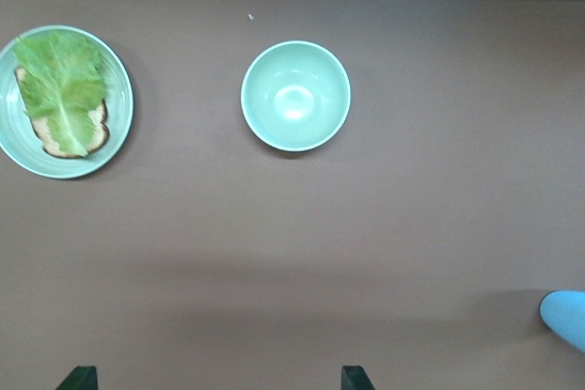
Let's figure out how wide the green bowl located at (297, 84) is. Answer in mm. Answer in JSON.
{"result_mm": 137}

